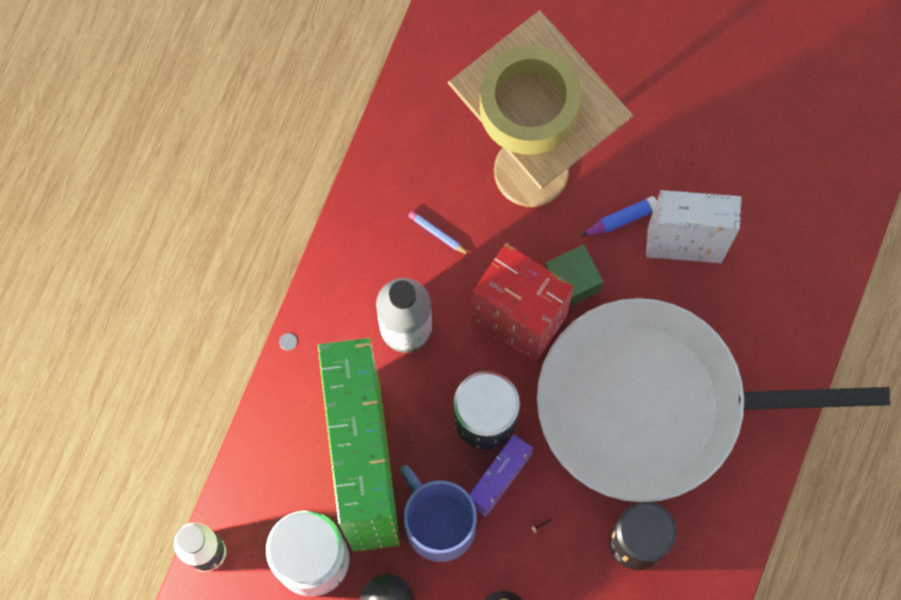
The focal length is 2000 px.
If you measured straight from the box near (358, 444) to the pan near (654, 399) with a ruler, what would you get?
1: 0.7 meters
2: 0.4 meters
-> 2
which one closer to camera, the pan near (654, 399) or point (826, 411)?
1: the pan near (654, 399)
2: point (826, 411)
-> 1
Tell me the distance between the jar near (308, 553) and point (872, 394).
1: 1.0 meters
2: 0.7 meters
3: 1.5 meters
-> 2
Can you estimate how far point (865, 408) is from point (491, 480)?
1: 1.8 meters
2: 0.5 meters
3: 1.0 meters
4: 0.3 meters
-> 3
